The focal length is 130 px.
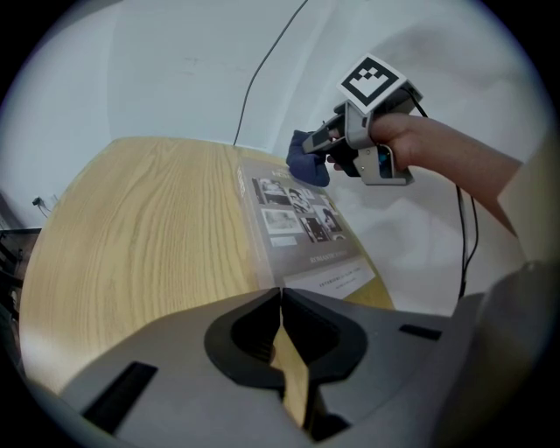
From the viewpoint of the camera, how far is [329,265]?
14.8 centimetres

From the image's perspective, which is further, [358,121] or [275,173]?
[275,173]

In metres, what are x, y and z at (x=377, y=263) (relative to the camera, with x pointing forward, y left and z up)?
(0.281, -0.246, -0.103)

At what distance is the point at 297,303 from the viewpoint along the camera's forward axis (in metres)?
0.08

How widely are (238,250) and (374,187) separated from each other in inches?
13.64

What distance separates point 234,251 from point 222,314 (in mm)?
88

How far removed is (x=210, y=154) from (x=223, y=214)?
197mm

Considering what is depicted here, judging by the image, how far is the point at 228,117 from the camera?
383 mm

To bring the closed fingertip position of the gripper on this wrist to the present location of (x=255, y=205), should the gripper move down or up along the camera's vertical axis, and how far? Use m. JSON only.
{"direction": "up", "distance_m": 0.076}

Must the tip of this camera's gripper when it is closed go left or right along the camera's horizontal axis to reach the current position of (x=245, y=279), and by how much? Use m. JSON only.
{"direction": "left", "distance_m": 0.044}

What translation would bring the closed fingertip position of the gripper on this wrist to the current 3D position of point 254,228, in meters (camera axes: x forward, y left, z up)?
(0.041, 0.038, 0.047)

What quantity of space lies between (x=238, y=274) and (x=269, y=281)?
0.04 metres

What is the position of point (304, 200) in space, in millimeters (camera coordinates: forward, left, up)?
(220, -41, 38)

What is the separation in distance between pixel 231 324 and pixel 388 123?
0.23 m

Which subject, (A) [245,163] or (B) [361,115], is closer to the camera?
(B) [361,115]

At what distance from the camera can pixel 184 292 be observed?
9.7 centimetres

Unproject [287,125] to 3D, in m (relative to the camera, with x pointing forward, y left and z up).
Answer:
(0.435, -0.029, 0.371)

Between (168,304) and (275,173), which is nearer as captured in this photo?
(168,304)

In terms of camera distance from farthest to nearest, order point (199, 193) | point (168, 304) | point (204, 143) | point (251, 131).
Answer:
point (251, 131) > point (204, 143) > point (199, 193) > point (168, 304)

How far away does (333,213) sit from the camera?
23.6cm

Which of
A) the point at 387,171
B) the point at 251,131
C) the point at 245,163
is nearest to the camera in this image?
the point at 387,171

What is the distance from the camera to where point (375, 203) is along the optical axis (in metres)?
0.29

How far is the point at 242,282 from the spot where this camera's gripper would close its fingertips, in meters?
0.05

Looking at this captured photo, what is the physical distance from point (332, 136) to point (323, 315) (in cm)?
23.1

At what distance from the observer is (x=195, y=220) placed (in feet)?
0.50

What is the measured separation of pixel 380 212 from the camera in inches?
11.08

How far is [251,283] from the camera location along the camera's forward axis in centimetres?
12.8
